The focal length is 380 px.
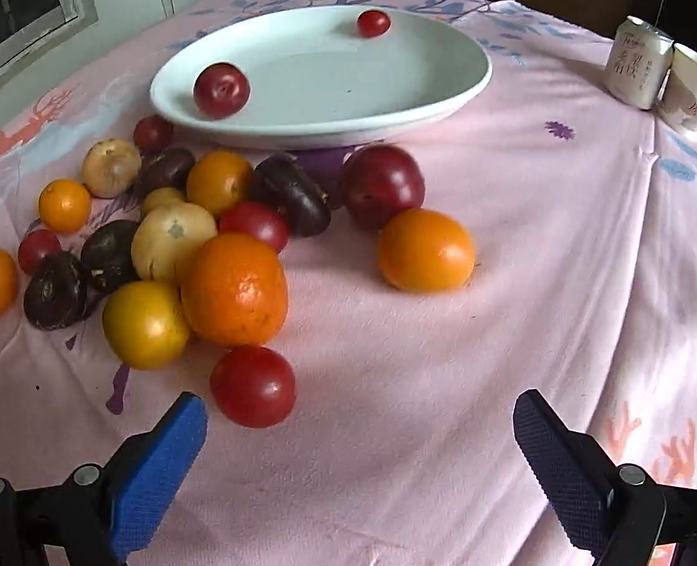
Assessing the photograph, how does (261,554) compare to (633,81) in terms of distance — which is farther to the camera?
(633,81)

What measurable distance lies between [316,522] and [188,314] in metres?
0.088

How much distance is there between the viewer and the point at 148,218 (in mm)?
155

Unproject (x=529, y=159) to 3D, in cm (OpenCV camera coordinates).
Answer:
(11.7, -8.1, 22.0)

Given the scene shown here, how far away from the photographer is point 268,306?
134 millimetres

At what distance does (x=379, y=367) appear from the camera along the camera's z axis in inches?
5.79

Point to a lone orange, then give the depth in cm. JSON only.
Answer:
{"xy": [426, 250], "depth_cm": 14.9}

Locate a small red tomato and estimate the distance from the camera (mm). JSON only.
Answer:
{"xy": [373, 23], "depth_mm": 296}

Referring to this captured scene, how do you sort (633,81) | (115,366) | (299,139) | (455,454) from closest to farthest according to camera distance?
(455,454)
(115,366)
(299,139)
(633,81)

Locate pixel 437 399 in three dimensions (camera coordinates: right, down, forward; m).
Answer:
(0.034, 0.044, 0.138)

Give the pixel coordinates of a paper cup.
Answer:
(692, 90)

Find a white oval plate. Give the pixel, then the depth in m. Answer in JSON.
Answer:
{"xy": [421, 68], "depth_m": 0.273}

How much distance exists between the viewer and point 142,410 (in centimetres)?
13.8

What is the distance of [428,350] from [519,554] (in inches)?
3.53

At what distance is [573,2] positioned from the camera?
70.2 cm

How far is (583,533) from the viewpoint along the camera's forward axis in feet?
0.190

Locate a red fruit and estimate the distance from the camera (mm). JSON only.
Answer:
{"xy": [253, 386], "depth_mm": 120}

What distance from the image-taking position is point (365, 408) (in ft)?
0.451

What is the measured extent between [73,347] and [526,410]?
0.646ft

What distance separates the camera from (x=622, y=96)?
0.912 ft

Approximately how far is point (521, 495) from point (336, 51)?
0.351m

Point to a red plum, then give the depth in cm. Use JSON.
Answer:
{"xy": [222, 90], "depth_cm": 21.4}

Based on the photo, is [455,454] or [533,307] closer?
[455,454]
